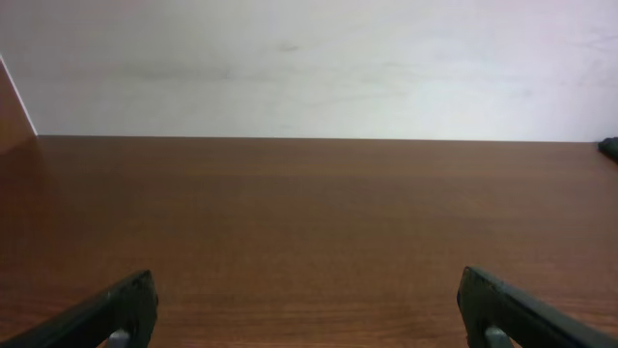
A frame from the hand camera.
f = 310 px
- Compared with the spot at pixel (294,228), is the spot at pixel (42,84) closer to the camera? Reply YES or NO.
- NO
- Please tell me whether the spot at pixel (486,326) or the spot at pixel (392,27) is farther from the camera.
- the spot at pixel (392,27)
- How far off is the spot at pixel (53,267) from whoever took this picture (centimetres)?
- 32.6 cm
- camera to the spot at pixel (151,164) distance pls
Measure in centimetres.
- 52.6 cm
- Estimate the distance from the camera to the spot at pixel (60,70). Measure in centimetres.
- 57.1 cm
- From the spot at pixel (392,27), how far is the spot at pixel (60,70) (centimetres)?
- 60.5 cm
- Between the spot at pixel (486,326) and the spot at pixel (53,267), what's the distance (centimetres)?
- 40.3 cm
